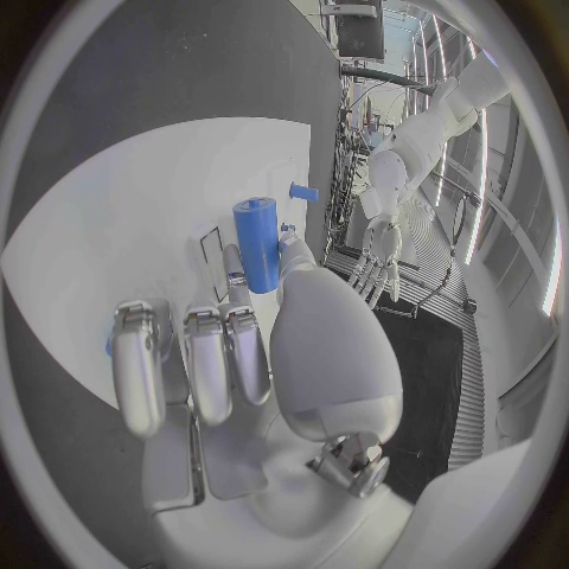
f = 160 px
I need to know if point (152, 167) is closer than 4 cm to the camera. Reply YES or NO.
NO.
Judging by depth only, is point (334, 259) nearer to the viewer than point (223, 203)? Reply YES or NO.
NO.
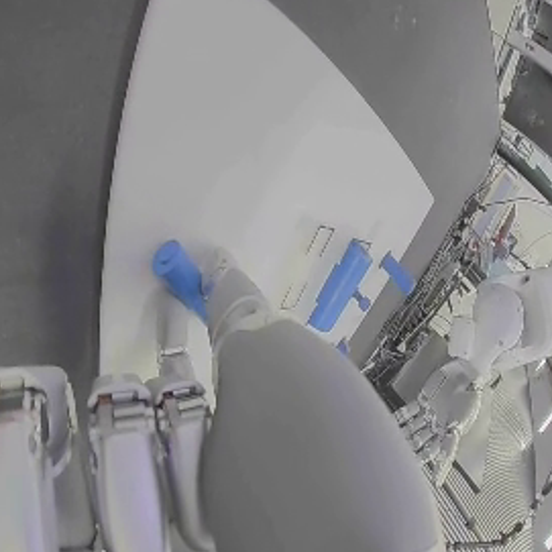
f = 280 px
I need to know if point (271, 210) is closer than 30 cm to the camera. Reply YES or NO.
YES.
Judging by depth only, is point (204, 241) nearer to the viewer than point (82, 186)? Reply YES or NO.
NO.
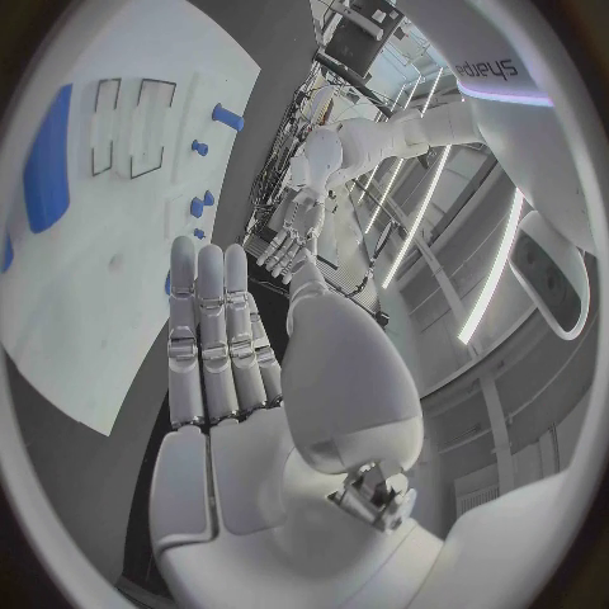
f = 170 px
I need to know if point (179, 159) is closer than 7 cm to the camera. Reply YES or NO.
NO.
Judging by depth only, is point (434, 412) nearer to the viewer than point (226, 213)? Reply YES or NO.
NO.
